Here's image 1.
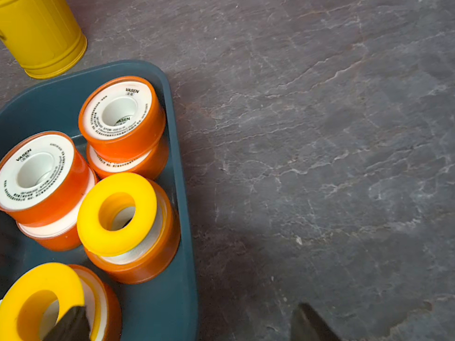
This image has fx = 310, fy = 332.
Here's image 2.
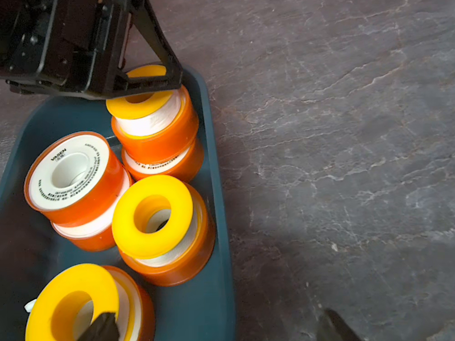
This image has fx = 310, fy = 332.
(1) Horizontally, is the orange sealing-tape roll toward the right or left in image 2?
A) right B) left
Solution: B
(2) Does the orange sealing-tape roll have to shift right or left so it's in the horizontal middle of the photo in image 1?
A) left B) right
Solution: B
